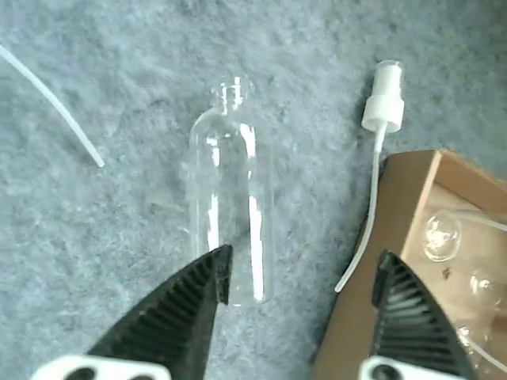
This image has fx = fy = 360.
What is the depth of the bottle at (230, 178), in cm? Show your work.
Real span ~ 12.4 cm
Opposite edges: (229, 82), (233, 304)
Span in pixels = sqrt((233 - 229)**2 + (304 - 82)**2) = 222 px
Distance = focal length * real span / span in pixels = 360 * 12.4 / 222 = 20.1 cm
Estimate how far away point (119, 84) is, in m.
0.176
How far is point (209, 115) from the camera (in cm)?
19.3
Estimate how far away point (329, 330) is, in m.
0.218
